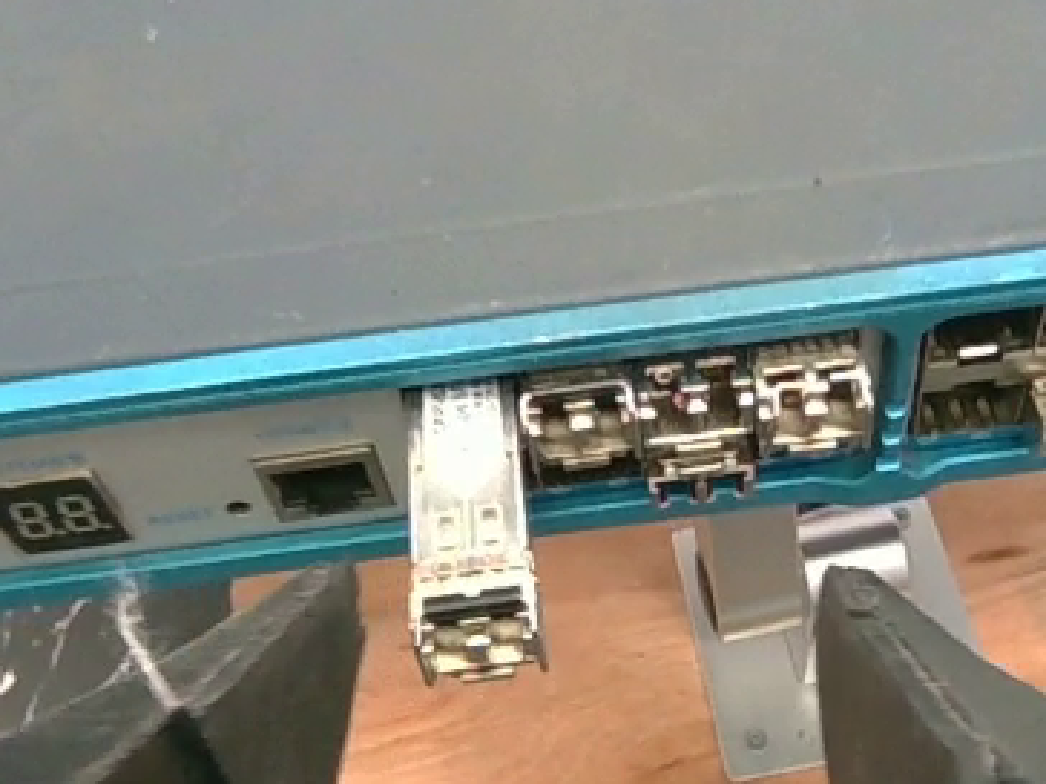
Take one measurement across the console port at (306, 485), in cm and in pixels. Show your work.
True size: about 1.6 cm
Edge pixels: (265, 490), (382, 476)
Size in pixels = sqrt((382 - 265)^2 + (490 - 476)^2) = 118 px
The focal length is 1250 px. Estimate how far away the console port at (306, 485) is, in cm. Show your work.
Depth = focal length * true size / size in pixels = 1250 * 1.6 / 118 = 16.9 cm
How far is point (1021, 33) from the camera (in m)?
0.18
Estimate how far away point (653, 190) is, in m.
0.16
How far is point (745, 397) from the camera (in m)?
0.15
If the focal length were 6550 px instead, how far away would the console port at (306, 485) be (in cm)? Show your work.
Depth = focal length * true size / size in pixels = 6550 * 1.6 / 118 = 88.8 cm
